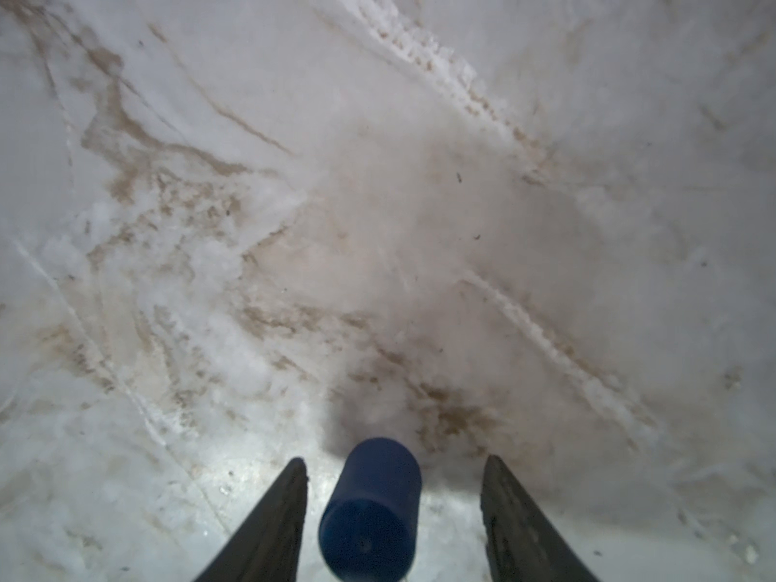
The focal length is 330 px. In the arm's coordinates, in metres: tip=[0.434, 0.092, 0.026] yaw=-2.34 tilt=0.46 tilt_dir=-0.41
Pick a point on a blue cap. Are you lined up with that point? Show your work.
Blue cap: at (370, 508)
Going straight down, the gripper lands at: (391, 474)
Offset right in the picture ~ -0.003 m
Offset up in the picture ~ 0.001 m
Picture right, in the arm's axes = (cos(yaw), sin(yaw)) = (cos(-2.34), sin(-2.34)) = (-0.696, -0.718)
Picture up, in the arm's axes = (-sin(yaw), cos(yaw)) = (0.718, -0.696)
Move = offset right * picture right + offset up * picture up = -0.003 * (-0.696, -0.718) + 0.001 * (0.718, -0.696) = (0.003, 0.001) m
Target = tip + move = (0.434, 0.092) + (0.003, 0.001) = (0.437, 0.093) m
Distance to move = sqrt(0.003**2 + 0.001**2) = 0.003 m
Lined up (within 0.02 m)? 0.003 < 0.02, so yes
